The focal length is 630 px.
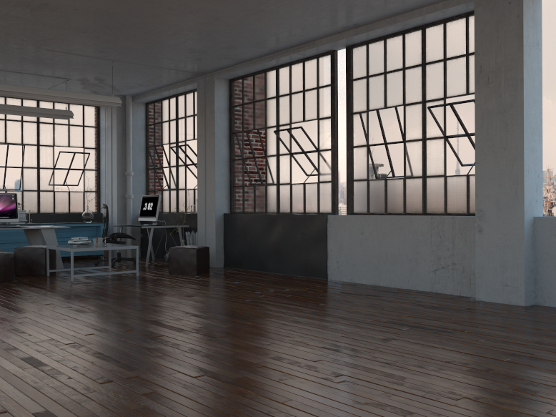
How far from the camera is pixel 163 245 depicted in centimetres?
1230

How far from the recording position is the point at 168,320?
563 cm

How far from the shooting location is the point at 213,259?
10.6 meters

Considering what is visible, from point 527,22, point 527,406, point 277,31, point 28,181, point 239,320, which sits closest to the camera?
point 527,406

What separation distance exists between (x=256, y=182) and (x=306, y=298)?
12.2 ft

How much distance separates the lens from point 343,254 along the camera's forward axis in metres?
8.47

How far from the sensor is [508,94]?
636 cm

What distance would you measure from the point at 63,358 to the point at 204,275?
5229 mm

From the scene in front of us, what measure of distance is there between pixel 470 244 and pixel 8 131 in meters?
9.22

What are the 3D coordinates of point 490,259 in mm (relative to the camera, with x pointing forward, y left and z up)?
(6528, -2203, -533)

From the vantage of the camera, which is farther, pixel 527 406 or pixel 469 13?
pixel 469 13

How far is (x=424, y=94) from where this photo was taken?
7.57 metres

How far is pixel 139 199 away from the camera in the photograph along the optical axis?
42.8 ft

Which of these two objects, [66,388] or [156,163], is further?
[156,163]

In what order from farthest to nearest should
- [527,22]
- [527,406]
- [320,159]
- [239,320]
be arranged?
[320,159]
[527,22]
[239,320]
[527,406]

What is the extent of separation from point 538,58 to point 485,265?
219 centimetres

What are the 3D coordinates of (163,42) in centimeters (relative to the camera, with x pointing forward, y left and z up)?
(871, 157, 227)

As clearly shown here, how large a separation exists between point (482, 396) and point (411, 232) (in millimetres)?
4369

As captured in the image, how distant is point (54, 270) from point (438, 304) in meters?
5.81

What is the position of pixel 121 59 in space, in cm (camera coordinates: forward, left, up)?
(971, 238, 227)

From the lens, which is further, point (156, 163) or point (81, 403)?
point (156, 163)

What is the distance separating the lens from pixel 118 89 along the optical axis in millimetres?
12081

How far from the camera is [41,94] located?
9.00m
